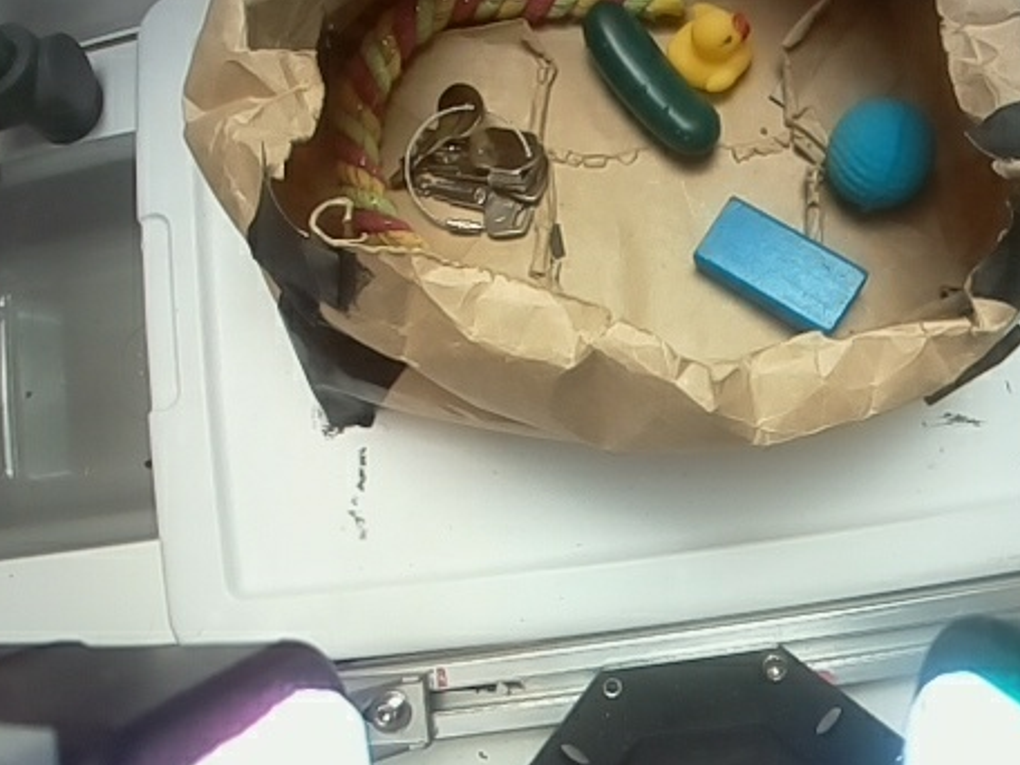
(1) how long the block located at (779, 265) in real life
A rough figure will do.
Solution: Approx. 6 cm
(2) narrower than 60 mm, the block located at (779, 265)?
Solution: Yes
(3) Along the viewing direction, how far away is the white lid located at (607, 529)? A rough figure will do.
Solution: Approx. 28 cm
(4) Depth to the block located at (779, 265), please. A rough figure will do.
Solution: Approx. 28 cm
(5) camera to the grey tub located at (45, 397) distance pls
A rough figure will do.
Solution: Approx. 29 cm
